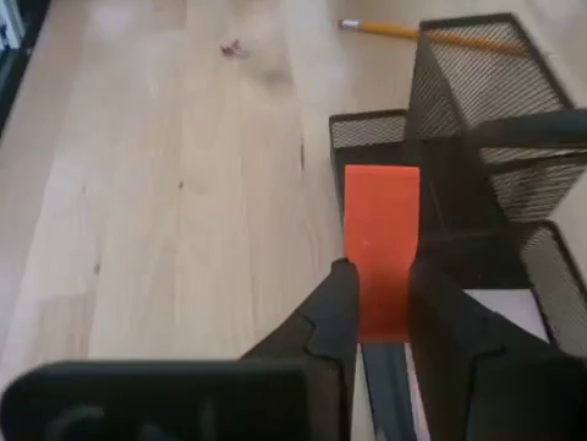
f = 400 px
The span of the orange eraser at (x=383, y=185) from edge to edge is 1.7 centimeters.
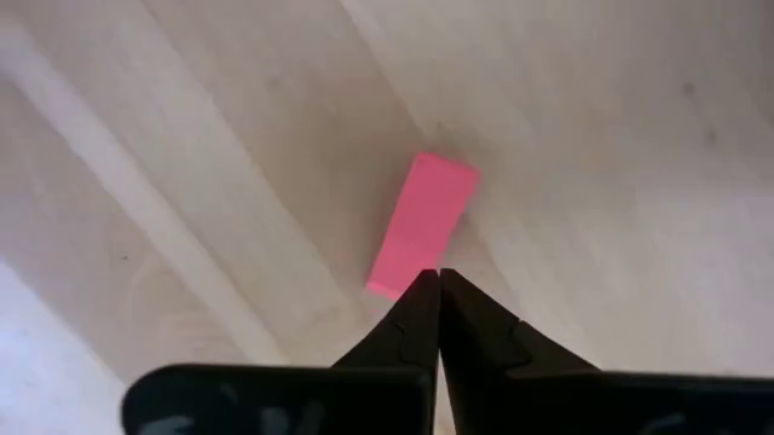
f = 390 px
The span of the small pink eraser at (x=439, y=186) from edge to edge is 1.9 centimeters.
